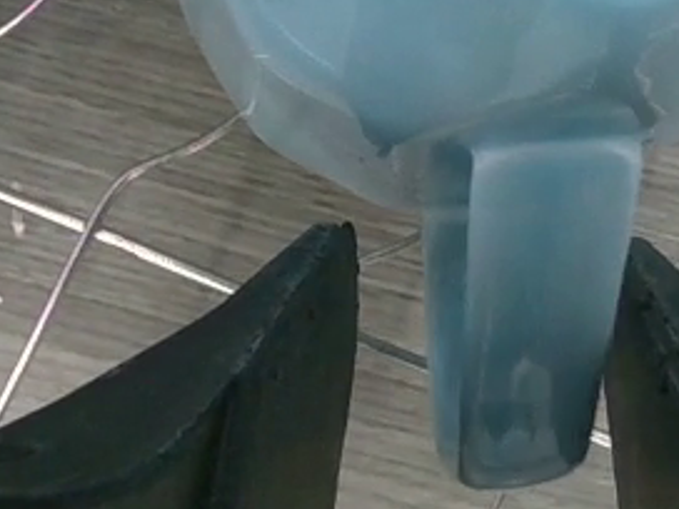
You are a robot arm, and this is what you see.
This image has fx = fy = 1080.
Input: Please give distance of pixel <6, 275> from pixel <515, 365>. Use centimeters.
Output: 14.5
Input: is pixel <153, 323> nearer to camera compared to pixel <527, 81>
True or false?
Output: false
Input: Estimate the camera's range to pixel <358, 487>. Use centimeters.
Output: 22.5
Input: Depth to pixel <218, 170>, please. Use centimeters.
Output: 22.5
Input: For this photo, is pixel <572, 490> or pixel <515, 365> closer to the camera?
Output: pixel <515, 365>
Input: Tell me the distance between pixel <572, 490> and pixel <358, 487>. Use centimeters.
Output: 4.4
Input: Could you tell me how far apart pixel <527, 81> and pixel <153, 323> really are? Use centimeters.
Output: 15.8
